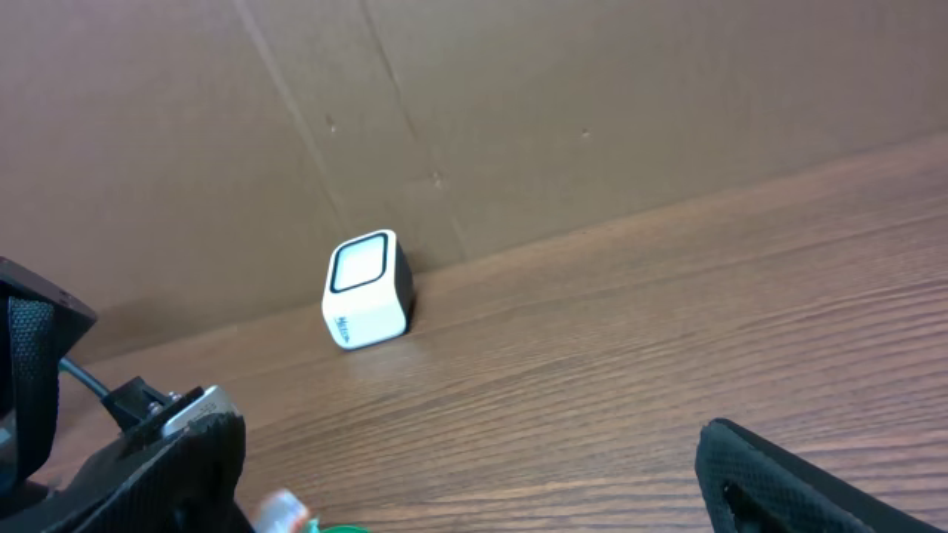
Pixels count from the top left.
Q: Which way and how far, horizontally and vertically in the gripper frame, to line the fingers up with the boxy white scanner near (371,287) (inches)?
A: left: 4.4 / down: 6.7
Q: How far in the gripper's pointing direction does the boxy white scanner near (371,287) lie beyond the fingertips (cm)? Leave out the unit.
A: 39.6
